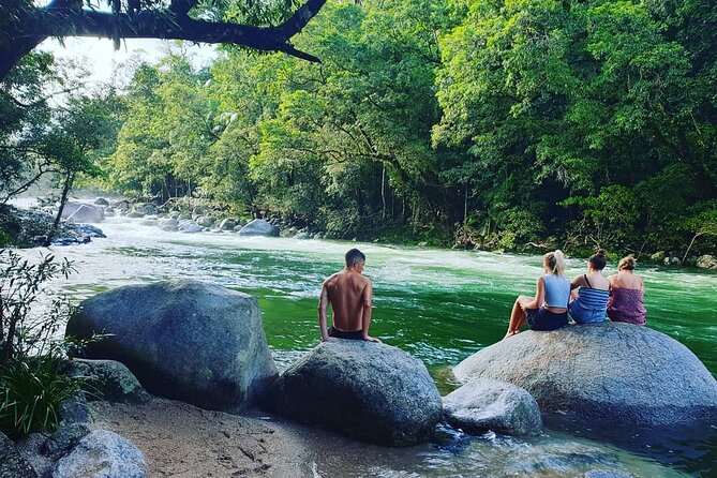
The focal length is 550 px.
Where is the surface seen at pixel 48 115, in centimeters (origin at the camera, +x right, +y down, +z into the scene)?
(-752, -300, 1332)

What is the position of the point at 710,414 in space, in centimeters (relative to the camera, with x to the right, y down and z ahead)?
(369, 184, 577)

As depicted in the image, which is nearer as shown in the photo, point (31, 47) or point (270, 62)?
point (31, 47)

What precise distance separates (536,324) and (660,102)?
15510mm

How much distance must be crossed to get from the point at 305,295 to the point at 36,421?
830 cm

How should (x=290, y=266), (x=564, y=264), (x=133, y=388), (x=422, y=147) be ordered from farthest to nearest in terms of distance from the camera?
1. (x=422, y=147)
2. (x=290, y=266)
3. (x=564, y=264)
4. (x=133, y=388)

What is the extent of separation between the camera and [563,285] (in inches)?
265

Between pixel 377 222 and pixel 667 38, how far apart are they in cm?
1647

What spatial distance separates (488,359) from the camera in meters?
6.83

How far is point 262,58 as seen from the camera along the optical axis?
31375 mm

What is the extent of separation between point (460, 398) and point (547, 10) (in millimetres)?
17438

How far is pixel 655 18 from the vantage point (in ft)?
65.7

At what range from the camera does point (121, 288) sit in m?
5.88

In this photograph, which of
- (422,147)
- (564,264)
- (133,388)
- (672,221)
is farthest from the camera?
(422,147)

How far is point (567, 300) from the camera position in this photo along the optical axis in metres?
6.77

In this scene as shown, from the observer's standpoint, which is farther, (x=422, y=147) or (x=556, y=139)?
(x=422, y=147)

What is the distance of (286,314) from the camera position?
9.87m

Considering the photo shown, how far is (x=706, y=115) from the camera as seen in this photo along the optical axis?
66.4ft

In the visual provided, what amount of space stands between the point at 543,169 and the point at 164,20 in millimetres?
19639

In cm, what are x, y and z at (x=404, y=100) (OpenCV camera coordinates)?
(220, -662, 2619)

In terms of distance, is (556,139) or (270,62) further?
(270,62)

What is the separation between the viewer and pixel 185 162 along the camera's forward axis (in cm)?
4169

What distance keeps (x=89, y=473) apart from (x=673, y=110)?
70.4 feet
